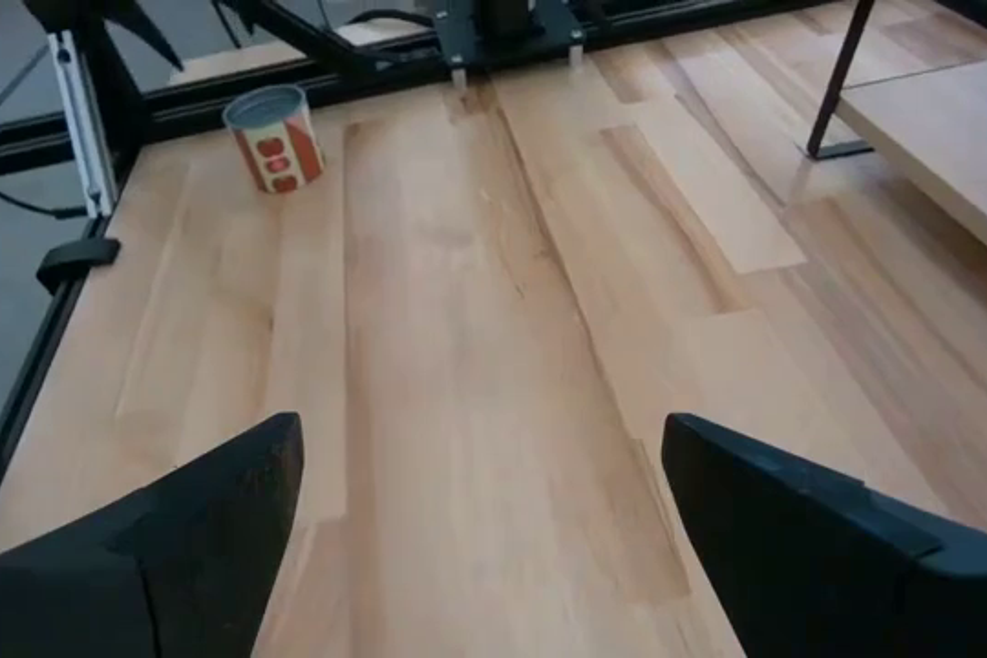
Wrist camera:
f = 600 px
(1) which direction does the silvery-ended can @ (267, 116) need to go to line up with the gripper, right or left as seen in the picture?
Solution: Right
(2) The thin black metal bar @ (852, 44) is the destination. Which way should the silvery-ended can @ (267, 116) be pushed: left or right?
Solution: Right
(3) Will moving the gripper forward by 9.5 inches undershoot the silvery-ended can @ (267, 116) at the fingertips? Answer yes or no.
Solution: Yes
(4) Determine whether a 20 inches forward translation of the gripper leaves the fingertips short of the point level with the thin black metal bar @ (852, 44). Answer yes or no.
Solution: No
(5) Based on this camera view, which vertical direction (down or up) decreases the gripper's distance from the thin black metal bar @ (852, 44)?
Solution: Up
